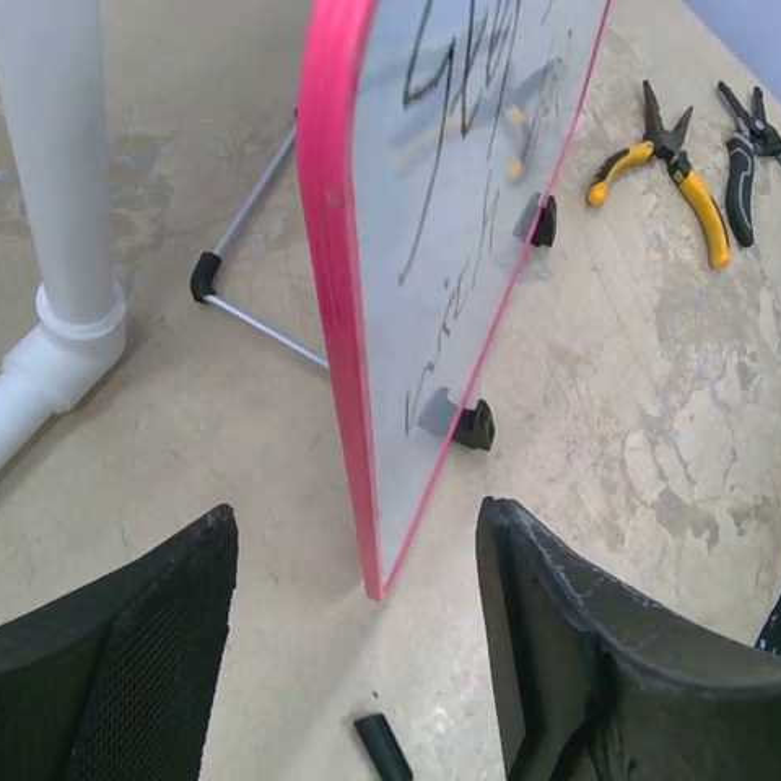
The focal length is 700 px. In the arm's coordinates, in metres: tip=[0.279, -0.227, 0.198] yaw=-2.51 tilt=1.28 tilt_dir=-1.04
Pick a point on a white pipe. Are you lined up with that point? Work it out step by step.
White pipe: at (62, 357)
Where the gripper would land if it went straight down: (250, 614)
Offset right in the picture ≈ -0.090 m
Offset up in the picture ≈ 0.093 m
Picture right, in the arm's axes = (cos(yaw), sin(yaw)) = (cos(-2.51), sin(-2.51)) = (-0.807, -0.590)
Picture up, in the arm's axes = (-sin(yaw), cos(yaw)) = (0.590, -0.807)
Move = offset right × picture right + offset up × picture up = -0.090 × (-0.807, -0.590) + 0.093 × (0.590, -0.807) = (0.128, -0.022) m
Target = tip + move = (0.279, -0.227) + (0.128, -0.022) = (0.407, -0.249) m
Distance to move = √(0.128² + (-0.022)²) = 0.130 m
Lined up (within 0.02 m)? 0.130 ≥ 0.02, so no
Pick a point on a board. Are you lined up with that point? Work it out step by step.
Board: at (440, 80)
Where the gripper would land if it went straight down: (250, 614)
Offset right in the picture ≈ -0.006 m, after correcting for the viewing angle (in raw pixels, the point is right of the landing spot)
Offset up in the picture ≈ 0.059 m
Picture right, in the arm's axes = (cos(yaw), sin(yaw)) = (cos(-2.51), sin(-2.51)) = (-0.807, -0.590)
Picture up, in the arm's axes = (-sin(yaw), cos(yaw)) = (0.590, -0.807)
Move = offset right × picture right + offset up × picture up = -0.006 × (-0.807, -0.590) + 0.059 × (0.590, -0.807) = (0.040, -0.044) m
Target = tip + move = (0.279, -0.227) + (0.040, -0.044) = (0.319, -0.271) m
Distance to move = √(0.040² + (-0.044)²) = 0.059 m
Lined up (within 0.02 m)? 0.059 ≥ 0.02, so no
